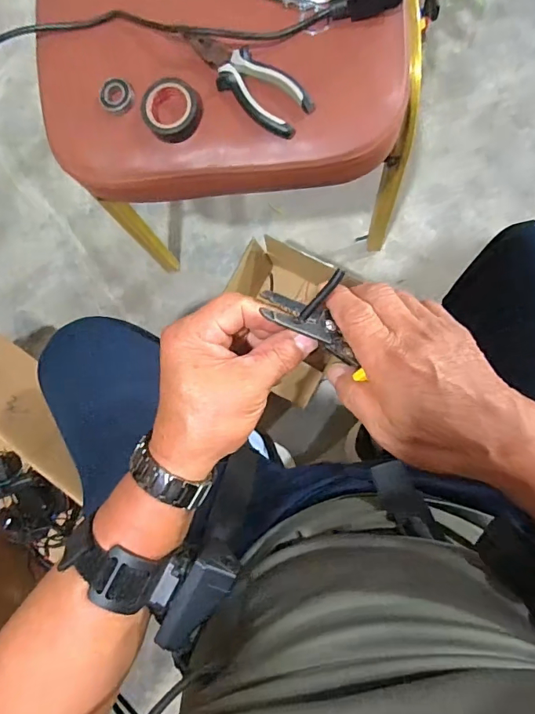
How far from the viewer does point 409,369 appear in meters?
0.263

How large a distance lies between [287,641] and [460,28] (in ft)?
3.369

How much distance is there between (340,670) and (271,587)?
0.088 metres

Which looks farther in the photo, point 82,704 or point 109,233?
point 109,233

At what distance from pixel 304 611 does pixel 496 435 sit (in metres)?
0.155

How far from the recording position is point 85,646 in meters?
0.273

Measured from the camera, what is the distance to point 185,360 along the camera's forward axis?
26.5 centimetres

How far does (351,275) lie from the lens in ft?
2.927

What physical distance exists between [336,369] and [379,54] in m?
0.329

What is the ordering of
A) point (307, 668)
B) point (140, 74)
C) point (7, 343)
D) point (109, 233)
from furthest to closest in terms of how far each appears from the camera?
point (109, 233) → point (7, 343) → point (140, 74) → point (307, 668)

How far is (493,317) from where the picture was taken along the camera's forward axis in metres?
0.475

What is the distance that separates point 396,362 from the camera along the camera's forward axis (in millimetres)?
267

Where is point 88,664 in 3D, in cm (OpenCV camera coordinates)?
(-10.8, 18.5, 27.2)

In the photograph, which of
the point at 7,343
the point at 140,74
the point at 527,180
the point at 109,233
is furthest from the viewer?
the point at 109,233

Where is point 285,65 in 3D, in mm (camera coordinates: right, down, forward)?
(18, -284, 440)

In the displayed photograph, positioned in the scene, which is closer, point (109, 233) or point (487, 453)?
point (487, 453)

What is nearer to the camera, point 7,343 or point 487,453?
point 487,453

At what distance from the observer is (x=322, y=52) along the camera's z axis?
44.0 cm

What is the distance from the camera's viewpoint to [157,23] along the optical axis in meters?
0.442

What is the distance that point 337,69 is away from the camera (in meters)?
0.440

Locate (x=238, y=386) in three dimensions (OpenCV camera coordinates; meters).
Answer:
(-0.017, 0.017, 0.268)

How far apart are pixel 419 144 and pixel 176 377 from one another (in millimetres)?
793

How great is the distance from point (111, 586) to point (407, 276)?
723 mm
